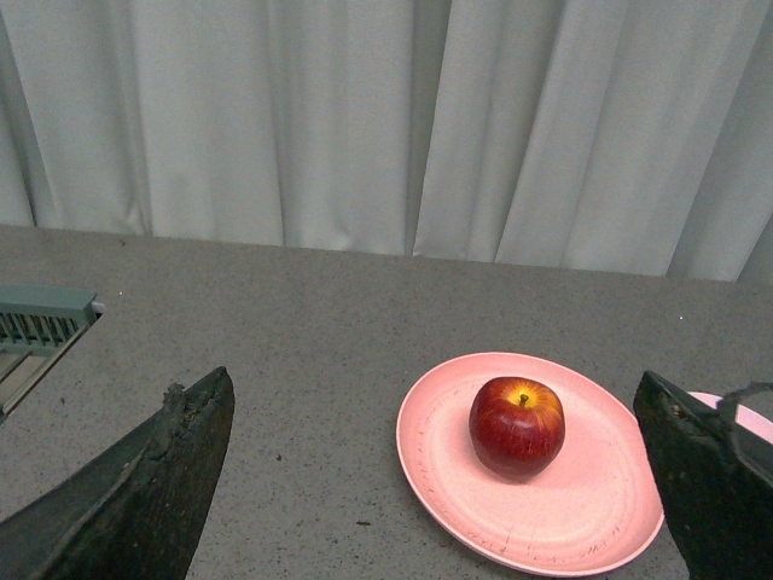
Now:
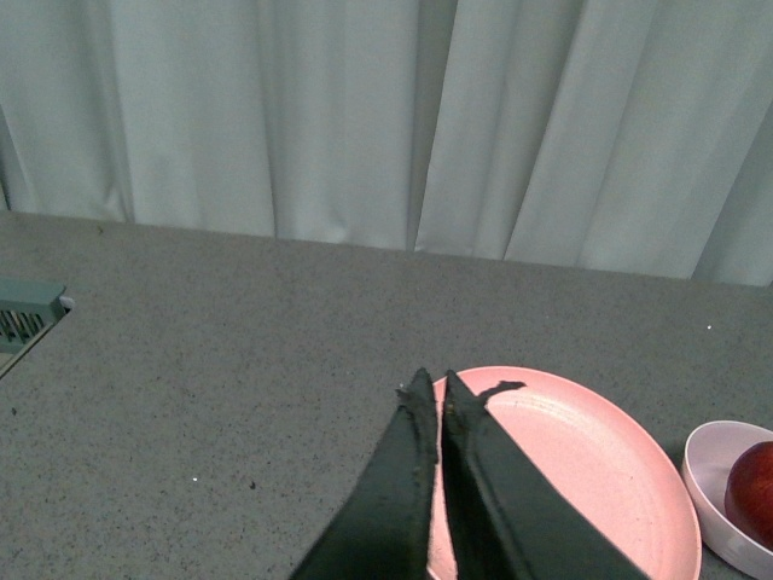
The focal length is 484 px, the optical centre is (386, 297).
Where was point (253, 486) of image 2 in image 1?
[279, 458]
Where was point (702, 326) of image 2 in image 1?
[674, 317]
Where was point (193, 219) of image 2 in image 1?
[208, 230]
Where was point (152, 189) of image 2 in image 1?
[170, 203]
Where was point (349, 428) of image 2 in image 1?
[361, 408]
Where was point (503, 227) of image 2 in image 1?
[493, 232]
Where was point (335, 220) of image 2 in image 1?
[339, 229]
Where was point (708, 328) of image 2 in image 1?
[680, 318]
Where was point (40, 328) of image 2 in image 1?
[73, 332]
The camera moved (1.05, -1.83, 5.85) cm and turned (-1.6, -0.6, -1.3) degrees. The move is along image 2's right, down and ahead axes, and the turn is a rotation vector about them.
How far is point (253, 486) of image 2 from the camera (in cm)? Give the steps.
Match in image 1: (279, 458)
Lens distortion: small
Without the rotation = (279, 458) rotated by (1.6, 0.6, 1.3) degrees = (282, 440)
Parallax in y = 440 - 486 = -46 px
Pixels from centre = 440 - 297 = 143 px
Depth = (focal length * move down - pixels from centre * move ahead) / parallax = (484 * (-1.83) - 143 * 5.85) / (-46) = (-885.72 - 836.55) / (-46) = -1722.27 / (-46) = 37.4 cm
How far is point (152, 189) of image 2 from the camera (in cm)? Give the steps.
Match in image 1: (170, 203)
Lens distortion: small
Without the rotation = (170, 203) rotated by (1.6, 0.6, 1.3) degrees = (177, 185)
Parallax in x = 177 - 152 = 25 px
Pixels from centre = 177 - 386 = -209 px
Depth = (focal length * move right - pixels from centre * move ahead) / parallax = (484 * 1.05 - (-209) * 5.85) / 25 = (508.2 - (-1222.65)) / 25 = 1730.85 / 25 = 69.2 cm
